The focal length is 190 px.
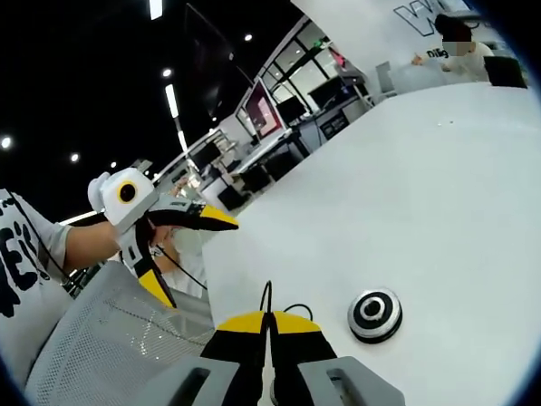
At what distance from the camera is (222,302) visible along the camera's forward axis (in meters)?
0.256

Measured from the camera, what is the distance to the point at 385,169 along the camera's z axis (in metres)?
0.287

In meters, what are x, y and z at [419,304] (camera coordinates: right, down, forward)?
(0.116, 0.076, 0.099)

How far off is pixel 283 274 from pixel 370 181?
20.5cm

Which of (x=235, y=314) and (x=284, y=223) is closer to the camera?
(x=235, y=314)

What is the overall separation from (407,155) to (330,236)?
8.47 inches

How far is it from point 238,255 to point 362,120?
0.702 m

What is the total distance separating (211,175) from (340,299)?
345.7 cm

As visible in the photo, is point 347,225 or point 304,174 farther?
point 304,174

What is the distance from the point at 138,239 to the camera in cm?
18.9

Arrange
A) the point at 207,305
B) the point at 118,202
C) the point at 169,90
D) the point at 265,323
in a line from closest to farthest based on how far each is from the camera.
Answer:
the point at 265,323
the point at 118,202
the point at 207,305
the point at 169,90

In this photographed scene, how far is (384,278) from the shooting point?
5.57 inches

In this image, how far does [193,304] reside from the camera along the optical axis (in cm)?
27.6

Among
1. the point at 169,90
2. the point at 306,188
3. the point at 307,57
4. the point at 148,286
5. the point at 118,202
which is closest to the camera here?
the point at 148,286

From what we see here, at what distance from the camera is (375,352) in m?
0.092

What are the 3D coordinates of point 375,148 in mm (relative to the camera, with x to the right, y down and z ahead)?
(241, -130, 383)

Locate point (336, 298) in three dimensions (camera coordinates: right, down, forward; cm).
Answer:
(6.3, 9.0, 15.8)

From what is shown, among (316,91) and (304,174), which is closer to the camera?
(304,174)

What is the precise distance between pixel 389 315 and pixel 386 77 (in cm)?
215.5

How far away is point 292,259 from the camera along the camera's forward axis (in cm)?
25.0

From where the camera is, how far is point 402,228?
0.561ft

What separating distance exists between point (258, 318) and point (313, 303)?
4.08 inches

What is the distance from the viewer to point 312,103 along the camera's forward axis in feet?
10.417
